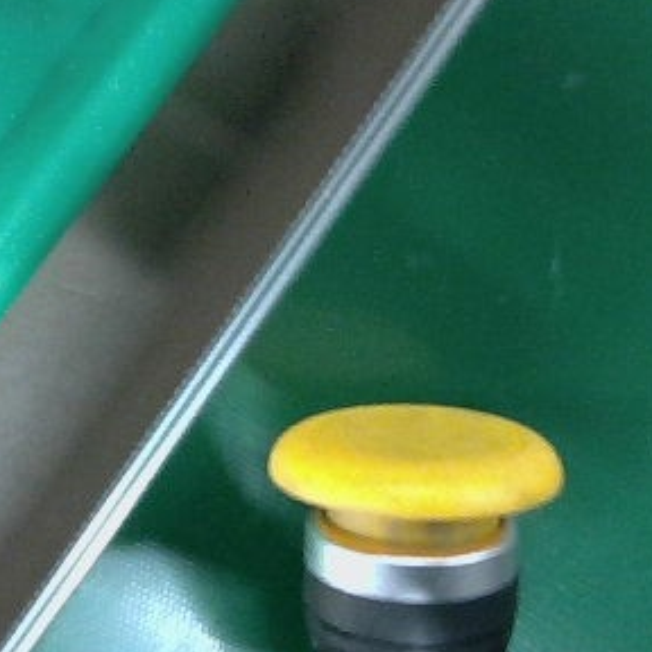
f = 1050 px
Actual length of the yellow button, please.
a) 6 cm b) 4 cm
b)
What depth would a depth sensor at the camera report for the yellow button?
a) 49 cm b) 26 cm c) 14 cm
c)
